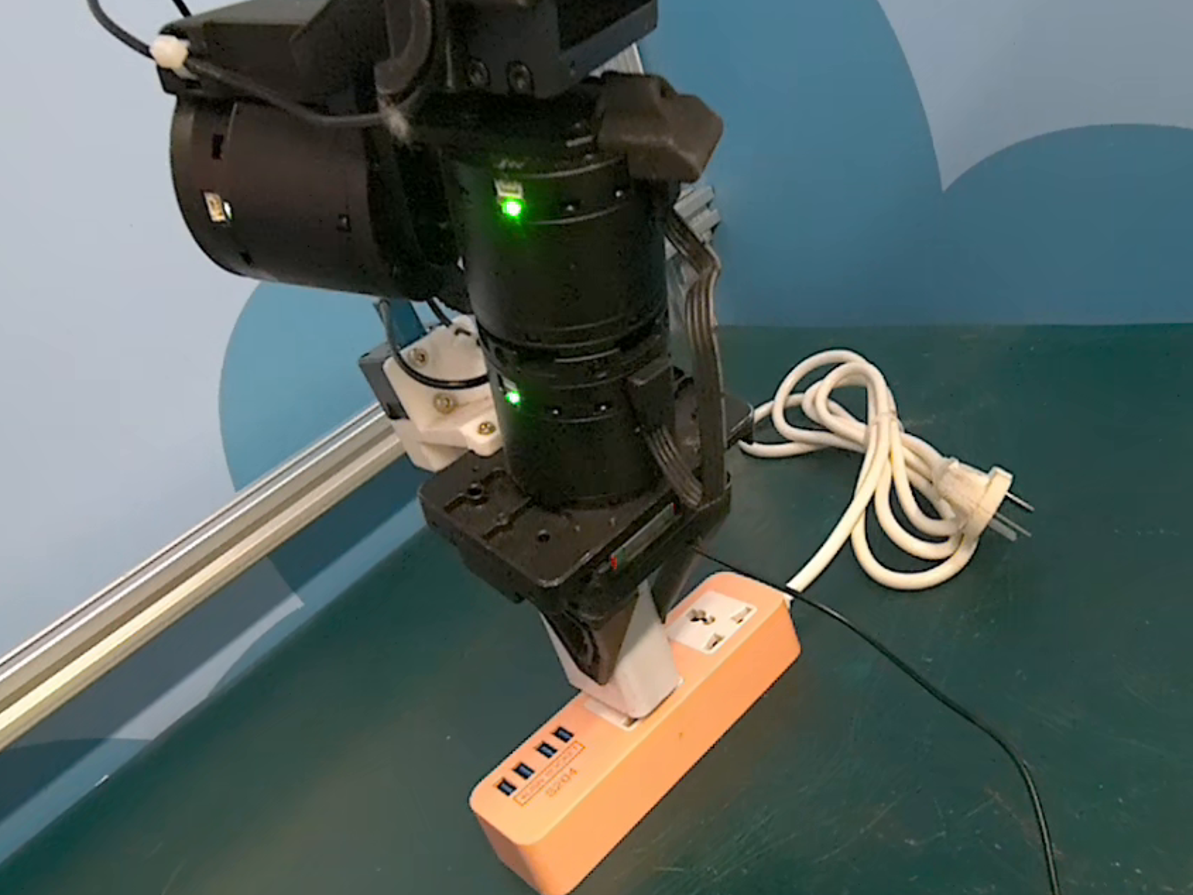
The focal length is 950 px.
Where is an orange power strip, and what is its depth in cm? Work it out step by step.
Pixel: (628, 801)
Edge pixels: (502, 860), (773, 589)
Span in the image = sqrt((773 - 502)^2 + (860 - 589)^2) = 383 px
Physical span ≈ 15.0 cm
Depth = focal length * physical span / span in the image = 950 * 15.0 / 383 = 37.2 cm
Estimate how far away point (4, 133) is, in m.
0.480
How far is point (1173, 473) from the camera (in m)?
0.451
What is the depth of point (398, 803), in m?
0.419
